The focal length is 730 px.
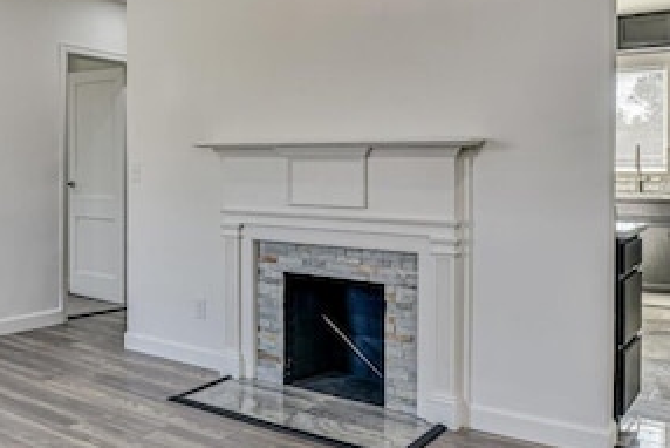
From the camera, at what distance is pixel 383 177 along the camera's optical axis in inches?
148

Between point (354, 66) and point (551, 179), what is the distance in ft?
3.86

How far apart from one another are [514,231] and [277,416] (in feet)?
4.79

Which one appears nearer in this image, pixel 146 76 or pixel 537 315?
pixel 537 315

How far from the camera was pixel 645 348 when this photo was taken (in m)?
5.44

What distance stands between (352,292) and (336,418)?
2.76ft

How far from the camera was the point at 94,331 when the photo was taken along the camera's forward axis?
533 cm

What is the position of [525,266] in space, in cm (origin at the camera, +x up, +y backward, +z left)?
(-18, -352, -86)

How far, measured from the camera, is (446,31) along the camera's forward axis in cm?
363

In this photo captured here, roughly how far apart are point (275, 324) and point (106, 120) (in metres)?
3.05

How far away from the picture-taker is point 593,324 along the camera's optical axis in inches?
134

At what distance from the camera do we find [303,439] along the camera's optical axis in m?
3.43

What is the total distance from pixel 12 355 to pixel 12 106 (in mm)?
1816

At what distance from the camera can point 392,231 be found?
3.75 metres

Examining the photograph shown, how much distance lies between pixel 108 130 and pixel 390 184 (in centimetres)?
347

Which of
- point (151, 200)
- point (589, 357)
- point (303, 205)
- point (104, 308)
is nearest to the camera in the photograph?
point (589, 357)

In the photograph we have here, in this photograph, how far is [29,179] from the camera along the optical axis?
524cm

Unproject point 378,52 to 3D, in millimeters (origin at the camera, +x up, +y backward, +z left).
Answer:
(911, -3837, -216)

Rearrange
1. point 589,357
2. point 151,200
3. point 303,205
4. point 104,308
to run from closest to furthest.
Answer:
point 589,357, point 303,205, point 151,200, point 104,308

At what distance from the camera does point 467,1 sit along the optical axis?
3.56 meters

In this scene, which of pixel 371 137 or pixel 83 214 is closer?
pixel 371 137

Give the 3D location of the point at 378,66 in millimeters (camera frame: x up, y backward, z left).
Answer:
(837, -3843, -216)

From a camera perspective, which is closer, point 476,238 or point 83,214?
point 476,238
